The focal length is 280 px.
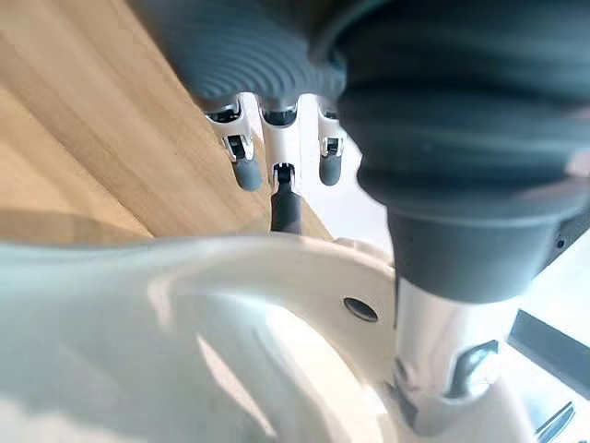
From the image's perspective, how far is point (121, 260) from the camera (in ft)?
0.37

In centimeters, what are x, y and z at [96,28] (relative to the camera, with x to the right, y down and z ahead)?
(-7.1, -6.9, 9.4)

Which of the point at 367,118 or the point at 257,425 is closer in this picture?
the point at 367,118

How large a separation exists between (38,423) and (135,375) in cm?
3.3

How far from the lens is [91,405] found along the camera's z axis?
0.365 ft

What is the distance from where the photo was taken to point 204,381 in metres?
0.11

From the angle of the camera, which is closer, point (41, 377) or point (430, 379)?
point (430, 379)

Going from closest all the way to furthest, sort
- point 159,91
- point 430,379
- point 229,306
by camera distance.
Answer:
point 430,379
point 159,91
point 229,306

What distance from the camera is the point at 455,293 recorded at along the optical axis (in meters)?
0.06

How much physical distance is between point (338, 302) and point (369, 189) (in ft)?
0.27

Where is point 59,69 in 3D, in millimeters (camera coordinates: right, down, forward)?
(-82, -54, 93)

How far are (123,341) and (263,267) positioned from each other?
69 mm

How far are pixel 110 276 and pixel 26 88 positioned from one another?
7.2 cm

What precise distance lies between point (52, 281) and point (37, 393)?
0.134 feet

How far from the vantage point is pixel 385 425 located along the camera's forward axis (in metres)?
0.14

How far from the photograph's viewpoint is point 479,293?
2.41 inches

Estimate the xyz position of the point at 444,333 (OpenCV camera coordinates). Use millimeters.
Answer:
(35, 26, 69)

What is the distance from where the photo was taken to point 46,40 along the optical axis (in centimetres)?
9.0

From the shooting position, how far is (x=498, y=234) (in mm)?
53

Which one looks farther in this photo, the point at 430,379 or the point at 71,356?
the point at 71,356

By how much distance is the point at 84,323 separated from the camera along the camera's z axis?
115 mm

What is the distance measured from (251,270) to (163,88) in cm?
7.9

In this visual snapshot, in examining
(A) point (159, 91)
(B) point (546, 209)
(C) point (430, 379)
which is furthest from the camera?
(A) point (159, 91)
